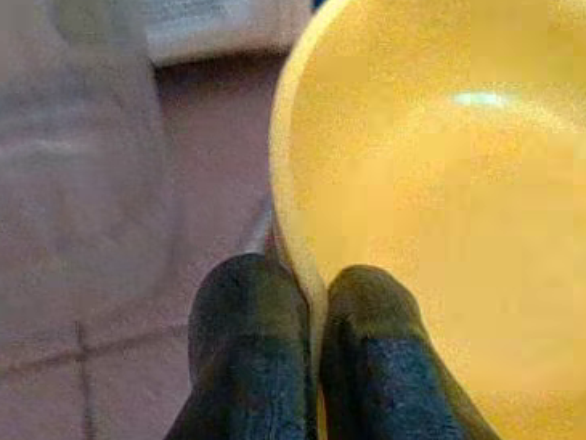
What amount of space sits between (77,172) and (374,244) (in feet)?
0.28

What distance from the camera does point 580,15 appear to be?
151 mm

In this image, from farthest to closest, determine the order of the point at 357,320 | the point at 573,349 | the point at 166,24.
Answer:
the point at 166,24
the point at 573,349
the point at 357,320

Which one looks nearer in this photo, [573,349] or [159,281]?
[573,349]

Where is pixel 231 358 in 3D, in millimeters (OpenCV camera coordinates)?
(-6, 15, 68)

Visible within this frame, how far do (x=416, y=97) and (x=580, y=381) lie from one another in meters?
0.07

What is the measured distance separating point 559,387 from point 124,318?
10.6 cm

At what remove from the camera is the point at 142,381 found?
15.8cm

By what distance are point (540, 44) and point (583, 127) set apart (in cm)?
2.2

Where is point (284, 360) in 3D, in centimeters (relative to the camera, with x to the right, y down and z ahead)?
(-0.1, 1.5, 6.8)

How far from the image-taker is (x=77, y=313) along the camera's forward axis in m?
0.17

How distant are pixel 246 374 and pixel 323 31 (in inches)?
2.66

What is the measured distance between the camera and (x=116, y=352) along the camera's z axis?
0.16 m

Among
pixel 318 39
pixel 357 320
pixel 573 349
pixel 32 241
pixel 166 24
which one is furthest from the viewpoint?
pixel 166 24

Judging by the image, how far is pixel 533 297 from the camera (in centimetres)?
14.2

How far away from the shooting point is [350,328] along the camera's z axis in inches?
2.99

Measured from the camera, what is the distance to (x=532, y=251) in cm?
14.6

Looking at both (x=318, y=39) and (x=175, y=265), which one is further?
(x=175, y=265)

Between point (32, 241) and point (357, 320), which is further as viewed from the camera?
point (32, 241)

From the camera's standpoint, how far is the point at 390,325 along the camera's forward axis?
0.07m

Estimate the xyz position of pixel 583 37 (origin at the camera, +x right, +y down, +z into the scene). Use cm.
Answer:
(6.6, -4.1, 15.2)

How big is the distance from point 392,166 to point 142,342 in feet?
0.25

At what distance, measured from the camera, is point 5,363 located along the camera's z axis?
16.3 centimetres
